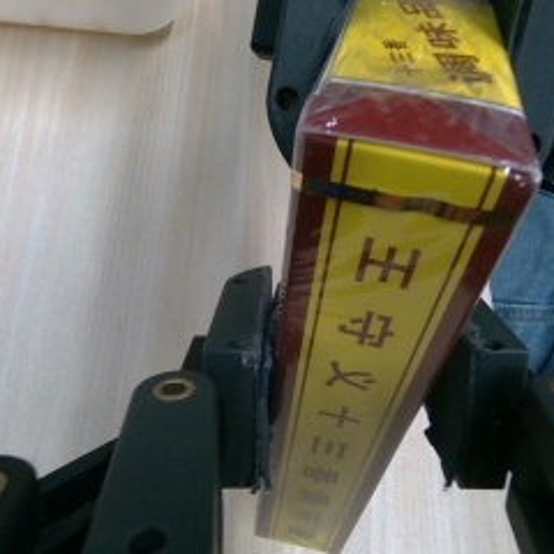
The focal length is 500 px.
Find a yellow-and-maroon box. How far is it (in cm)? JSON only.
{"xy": [418, 165], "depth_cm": 5.3}
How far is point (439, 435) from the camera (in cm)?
8.5
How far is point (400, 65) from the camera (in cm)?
6.2
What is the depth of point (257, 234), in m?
0.207
